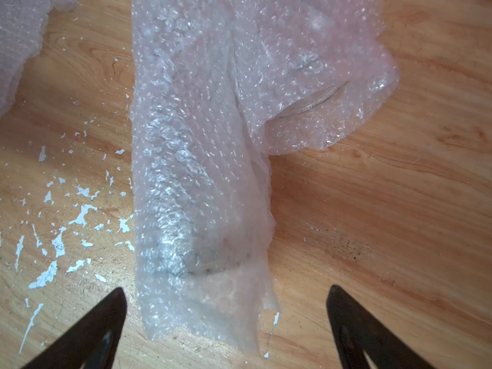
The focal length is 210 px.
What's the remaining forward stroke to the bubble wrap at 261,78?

approximately 111 millimeters

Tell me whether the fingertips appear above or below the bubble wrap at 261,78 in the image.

below

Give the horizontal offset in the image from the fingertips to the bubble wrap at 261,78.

right by 24 millimeters

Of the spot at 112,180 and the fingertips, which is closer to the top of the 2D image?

the spot at 112,180

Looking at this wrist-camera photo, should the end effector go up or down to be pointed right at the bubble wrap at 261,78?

up

